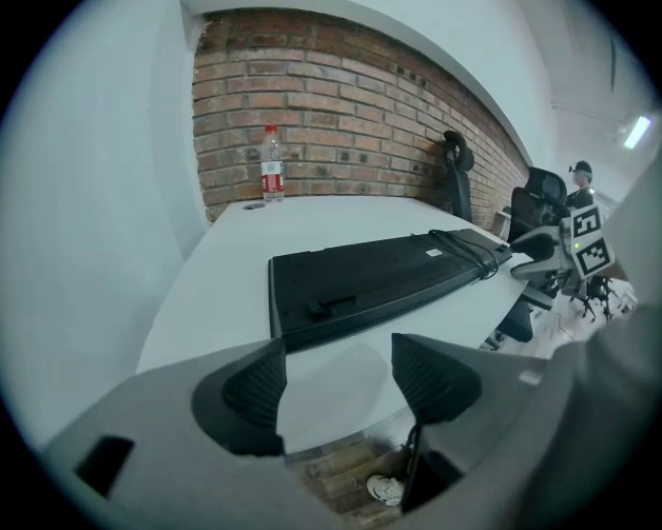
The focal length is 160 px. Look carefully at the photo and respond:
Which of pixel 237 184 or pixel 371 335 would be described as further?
pixel 237 184

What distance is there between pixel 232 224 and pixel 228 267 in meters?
0.169

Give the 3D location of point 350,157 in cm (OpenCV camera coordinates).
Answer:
(7.0, -39.7, 51.9)

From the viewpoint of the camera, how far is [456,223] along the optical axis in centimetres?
42.5

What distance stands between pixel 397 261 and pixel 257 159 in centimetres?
52.9

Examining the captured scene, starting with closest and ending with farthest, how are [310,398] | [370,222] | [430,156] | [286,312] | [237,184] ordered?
[310,398] < [286,312] < [370,222] < [237,184] < [430,156]

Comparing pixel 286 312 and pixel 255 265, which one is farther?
pixel 255 265

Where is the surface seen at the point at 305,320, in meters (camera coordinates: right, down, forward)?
(-0.021, 0.044, 0.122)

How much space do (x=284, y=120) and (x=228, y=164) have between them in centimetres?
22.4

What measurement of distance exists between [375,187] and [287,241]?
0.529 metres

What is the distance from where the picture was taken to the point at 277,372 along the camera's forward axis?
0.239 feet

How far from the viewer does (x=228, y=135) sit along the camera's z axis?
0.355 meters

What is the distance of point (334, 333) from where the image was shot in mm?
124

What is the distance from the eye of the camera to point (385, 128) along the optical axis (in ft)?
1.589

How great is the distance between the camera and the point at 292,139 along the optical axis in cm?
42.9

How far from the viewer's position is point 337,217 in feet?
1.208

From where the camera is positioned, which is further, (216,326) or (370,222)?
(370,222)

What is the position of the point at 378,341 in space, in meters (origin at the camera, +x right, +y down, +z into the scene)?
(0.040, 0.065, 0.124)

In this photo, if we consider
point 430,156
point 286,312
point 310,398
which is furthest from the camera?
point 430,156

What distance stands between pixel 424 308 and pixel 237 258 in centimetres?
23.9

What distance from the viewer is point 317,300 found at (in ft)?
0.378

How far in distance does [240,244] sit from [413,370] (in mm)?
278

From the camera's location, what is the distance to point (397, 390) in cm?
9.1
